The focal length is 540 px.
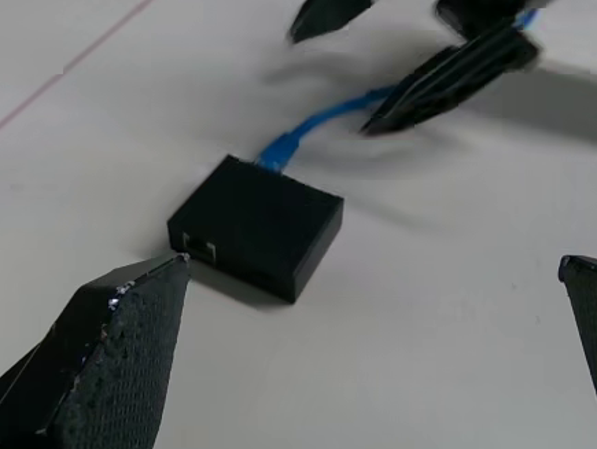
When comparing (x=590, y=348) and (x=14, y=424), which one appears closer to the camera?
(x=14, y=424)

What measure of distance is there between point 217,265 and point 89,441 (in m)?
0.142

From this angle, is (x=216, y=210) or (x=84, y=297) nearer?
(x=84, y=297)

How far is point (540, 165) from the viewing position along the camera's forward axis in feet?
0.812

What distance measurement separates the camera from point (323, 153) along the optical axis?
249 mm

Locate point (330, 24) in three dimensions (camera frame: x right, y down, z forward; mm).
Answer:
(17, -104, 281)

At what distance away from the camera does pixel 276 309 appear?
0.648 feet

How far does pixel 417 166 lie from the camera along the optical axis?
0.243 meters

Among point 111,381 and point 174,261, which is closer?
point 111,381

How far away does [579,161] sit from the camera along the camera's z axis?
25.1 cm

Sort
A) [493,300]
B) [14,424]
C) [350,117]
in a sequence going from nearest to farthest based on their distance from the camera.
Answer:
[14,424] < [493,300] < [350,117]

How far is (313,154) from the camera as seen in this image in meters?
0.248

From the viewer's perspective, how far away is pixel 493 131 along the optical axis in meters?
0.261

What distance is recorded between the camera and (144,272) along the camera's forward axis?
3.36 inches

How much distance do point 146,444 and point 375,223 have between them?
0.156 metres

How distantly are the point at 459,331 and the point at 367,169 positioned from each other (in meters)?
0.085

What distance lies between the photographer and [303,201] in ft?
0.692

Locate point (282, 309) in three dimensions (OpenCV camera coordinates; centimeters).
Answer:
(-0.6, 3.1, 19.7)

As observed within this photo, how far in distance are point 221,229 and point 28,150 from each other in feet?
0.354

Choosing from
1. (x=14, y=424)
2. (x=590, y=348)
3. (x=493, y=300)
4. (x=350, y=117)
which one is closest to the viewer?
(x=14, y=424)

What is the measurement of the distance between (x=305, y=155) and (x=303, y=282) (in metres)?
0.070

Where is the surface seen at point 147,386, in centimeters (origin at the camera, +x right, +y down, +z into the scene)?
(-2.3, 2.4, 8.2)

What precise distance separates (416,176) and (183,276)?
6.32 inches
